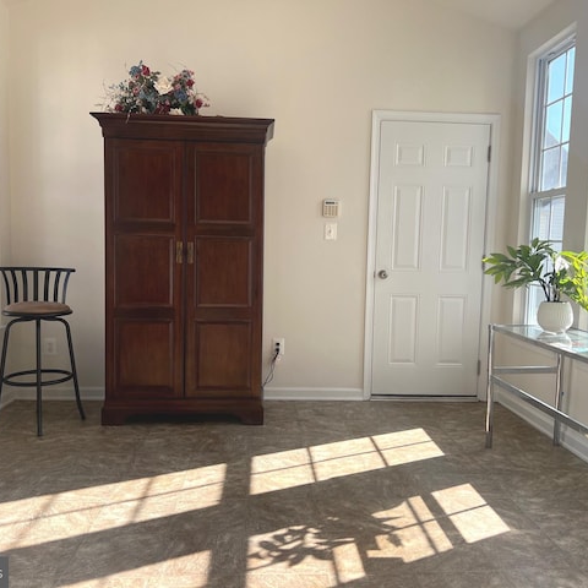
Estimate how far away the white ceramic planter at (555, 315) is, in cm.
312.7
